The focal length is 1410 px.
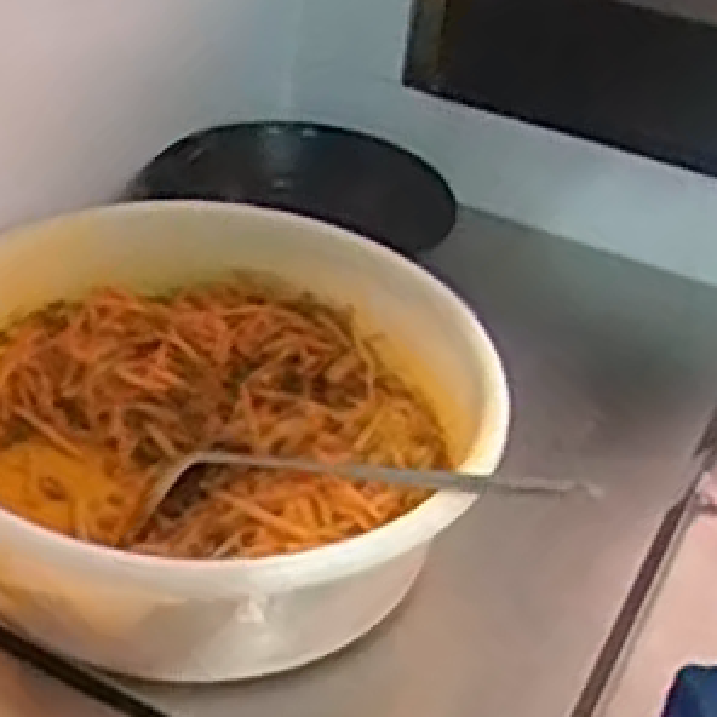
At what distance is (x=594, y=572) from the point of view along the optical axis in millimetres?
928

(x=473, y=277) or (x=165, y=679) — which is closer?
(x=165, y=679)

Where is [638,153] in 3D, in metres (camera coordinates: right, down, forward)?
(0.234, -0.173, 1.200)

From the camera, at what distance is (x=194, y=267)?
1.010 metres

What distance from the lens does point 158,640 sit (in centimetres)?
76.6

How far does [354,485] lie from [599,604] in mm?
196

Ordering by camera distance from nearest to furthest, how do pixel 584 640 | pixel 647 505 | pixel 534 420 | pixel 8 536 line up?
pixel 8 536
pixel 584 640
pixel 647 505
pixel 534 420

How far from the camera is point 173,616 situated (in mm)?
759

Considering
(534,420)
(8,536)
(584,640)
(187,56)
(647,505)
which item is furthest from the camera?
(187,56)

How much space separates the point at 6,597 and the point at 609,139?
666 millimetres

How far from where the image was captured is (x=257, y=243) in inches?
39.26

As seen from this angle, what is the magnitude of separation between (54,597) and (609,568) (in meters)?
0.363

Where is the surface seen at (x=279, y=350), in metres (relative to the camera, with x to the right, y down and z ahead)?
(-0.054, -0.006, 0.965)

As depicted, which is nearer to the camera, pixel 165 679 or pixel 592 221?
pixel 165 679

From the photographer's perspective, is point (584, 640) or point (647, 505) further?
point (647, 505)

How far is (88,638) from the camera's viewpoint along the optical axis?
2.537 feet

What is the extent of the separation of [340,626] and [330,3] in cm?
69.8

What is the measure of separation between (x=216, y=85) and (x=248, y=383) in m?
0.544

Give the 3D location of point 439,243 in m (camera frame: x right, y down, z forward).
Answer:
(0.066, -0.095, 1.163)

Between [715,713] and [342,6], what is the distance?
0.743 m

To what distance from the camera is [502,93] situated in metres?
1.225

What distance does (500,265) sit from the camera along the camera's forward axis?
1.166 meters

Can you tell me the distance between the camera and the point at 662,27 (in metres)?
1.058
